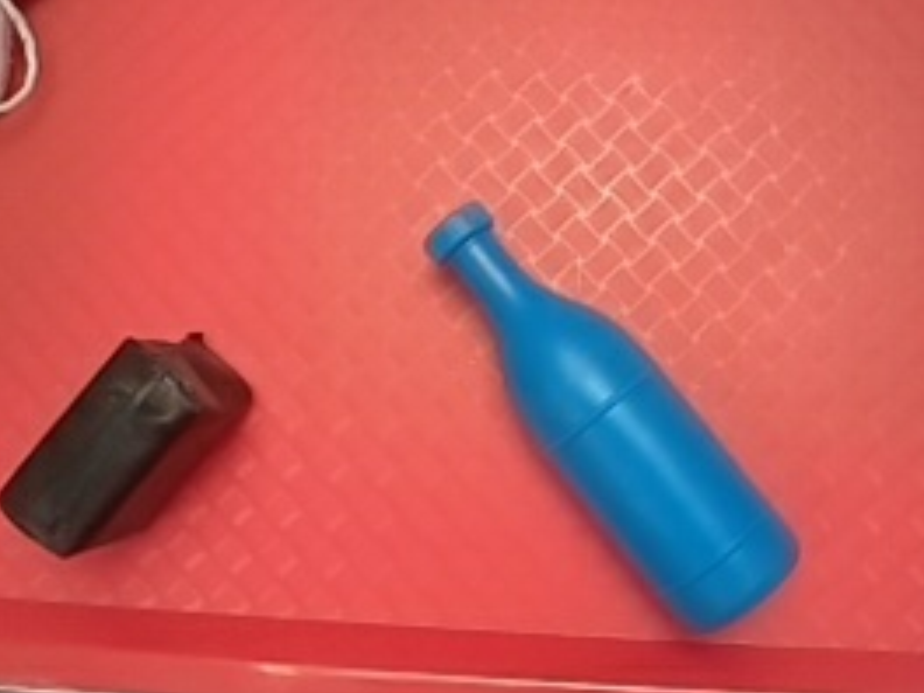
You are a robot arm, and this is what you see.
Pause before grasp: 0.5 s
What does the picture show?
A blue bottle and a black block-shaped object lie on a textured red surface, with part of a whitish looped item at the top left corner.
How long is it, the bottle seen at (614, 421) in centimeters? Format: JSON
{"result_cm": 11.8}
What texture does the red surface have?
A woven, crosshatched pattern
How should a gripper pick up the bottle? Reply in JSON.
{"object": "bottle", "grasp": "close the jaws across the narrow neck or the body, at right angles to its length", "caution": "grip firmly so the round body does not roll"}
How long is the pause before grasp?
0.5 s
From this vantage point, how far off is the bottle seen at (614, 421) in centimeters? Format: JSON
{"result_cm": 26.8}
